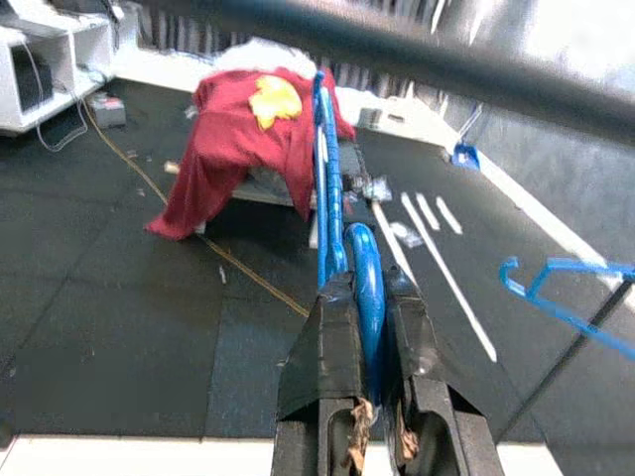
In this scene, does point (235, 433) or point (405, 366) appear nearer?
point (405, 366)

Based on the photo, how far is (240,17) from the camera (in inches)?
4.54

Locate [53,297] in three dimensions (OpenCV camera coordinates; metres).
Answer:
(-0.696, 0.170, 1.033)

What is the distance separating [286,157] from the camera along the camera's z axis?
1190 millimetres

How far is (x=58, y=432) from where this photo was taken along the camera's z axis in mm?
801

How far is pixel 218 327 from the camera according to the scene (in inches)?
42.92

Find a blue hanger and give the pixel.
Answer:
(328, 168)

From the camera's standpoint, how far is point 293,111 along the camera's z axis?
1294 mm

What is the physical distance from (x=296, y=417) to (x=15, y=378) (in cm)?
106.7

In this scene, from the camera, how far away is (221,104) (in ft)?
4.04

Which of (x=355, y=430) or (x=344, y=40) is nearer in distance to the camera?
(x=355, y=430)

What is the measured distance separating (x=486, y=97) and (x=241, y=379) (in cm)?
97.8

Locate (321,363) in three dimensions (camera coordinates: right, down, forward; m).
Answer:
(0.000, 0.022, 0.067)

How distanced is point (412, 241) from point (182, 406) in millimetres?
1123

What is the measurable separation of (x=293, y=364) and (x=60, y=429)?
0.98 meters

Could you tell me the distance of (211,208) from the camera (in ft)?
4.00

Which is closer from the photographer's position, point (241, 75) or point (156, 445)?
point (156, 445)

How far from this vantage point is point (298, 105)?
1309 millimetres
